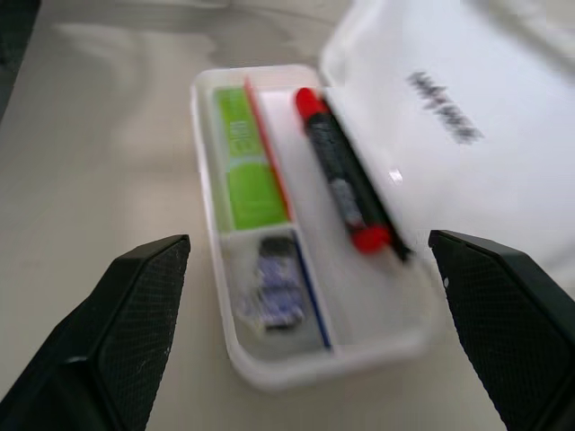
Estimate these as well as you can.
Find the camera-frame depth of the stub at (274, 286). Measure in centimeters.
Roughly 15.9 centimeters from the viewpoint.
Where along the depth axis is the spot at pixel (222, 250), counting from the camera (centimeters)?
That's 18.0 centimeters.
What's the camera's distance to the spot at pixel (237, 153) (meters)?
I'd say 0.204 meters.
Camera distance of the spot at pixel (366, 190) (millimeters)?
181 millimeters, roughly.
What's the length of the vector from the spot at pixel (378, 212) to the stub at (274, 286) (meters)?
Best guess: 0.063 meters.
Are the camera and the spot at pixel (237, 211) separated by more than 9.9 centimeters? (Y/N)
Y.
